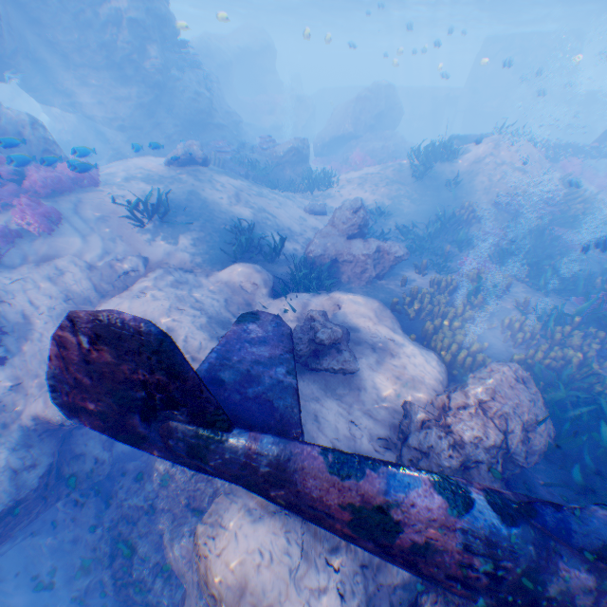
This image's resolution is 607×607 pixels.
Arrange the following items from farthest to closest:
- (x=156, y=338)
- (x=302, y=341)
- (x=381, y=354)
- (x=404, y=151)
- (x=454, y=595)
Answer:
(x=404, y=151) → (x=381, y=354) → (x=302, y=341) → (x=454, y=595) → (x=156, y=338)

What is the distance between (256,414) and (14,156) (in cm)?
961

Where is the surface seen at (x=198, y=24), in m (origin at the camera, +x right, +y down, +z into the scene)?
(-17.55, -46.76, 50.81)

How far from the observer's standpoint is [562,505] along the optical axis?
3.46 meters

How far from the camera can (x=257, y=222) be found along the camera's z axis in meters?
11.8

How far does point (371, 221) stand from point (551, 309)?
26.7ft

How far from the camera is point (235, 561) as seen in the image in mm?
3533

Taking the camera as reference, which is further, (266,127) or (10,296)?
(266,127)

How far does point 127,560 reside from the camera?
7457 mm

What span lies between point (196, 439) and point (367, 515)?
1.97 m

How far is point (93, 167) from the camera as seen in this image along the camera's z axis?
8.79m

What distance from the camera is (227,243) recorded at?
10414 mm

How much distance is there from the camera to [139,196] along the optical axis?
35.4ft

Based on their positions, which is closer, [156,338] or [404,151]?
[156,338]

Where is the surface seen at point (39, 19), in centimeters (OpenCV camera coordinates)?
(-1122, -1206, 1289)

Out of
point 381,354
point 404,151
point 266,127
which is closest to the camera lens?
point 381,354

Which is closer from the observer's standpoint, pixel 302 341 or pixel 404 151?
pixel 302 341

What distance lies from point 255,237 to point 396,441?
787 centimetres

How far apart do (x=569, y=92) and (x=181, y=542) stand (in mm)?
45399

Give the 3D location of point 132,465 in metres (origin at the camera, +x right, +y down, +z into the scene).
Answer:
(-4.87, 4.60, 8.63)

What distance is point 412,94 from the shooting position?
36.8 metres

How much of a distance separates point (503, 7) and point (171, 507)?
155ft

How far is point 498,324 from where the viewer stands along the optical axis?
886 centimetres
